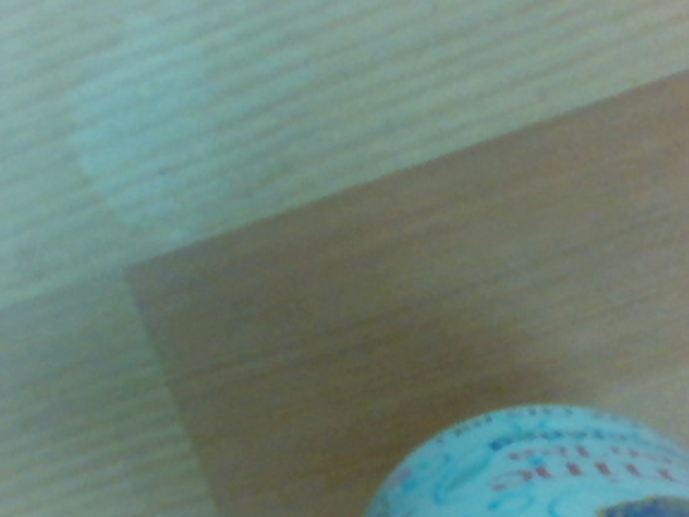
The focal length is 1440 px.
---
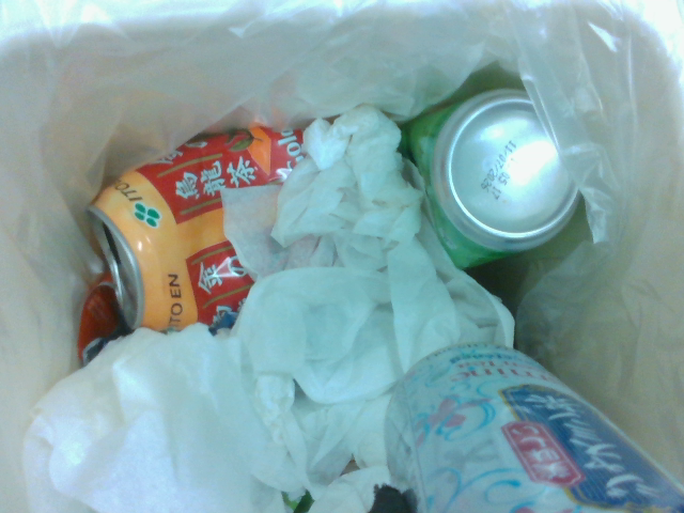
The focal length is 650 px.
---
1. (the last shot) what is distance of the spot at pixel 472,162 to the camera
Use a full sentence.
The distance between the camera and the spot at pixel 472,162 comes out to 21.2 centimeters.
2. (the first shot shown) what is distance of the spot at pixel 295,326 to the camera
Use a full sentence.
Along the camera's viewing axis, the spot at pixel 295,326 is 21.0 centimeters out.
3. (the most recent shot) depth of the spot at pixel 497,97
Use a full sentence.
The spot at pixel 497,97 appears at a camera distance of 21.1 centimeters.
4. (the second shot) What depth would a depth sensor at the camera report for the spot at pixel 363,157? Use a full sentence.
The camera sees the spot at pixel 363,157 at a depth of 23.3 centimeters.
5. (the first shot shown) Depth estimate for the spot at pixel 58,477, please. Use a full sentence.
From the lens, the spot at pixel 58,477 is about 20.9 centimeters away.
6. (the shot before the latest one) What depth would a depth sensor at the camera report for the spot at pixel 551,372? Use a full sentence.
The camera sees the spot at pixel 551,372 at a depth of 21.5 centimeters.
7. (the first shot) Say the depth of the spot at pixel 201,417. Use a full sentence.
The spot at pixel 201,417 has a depth from the camera of 21.0 centimeters.
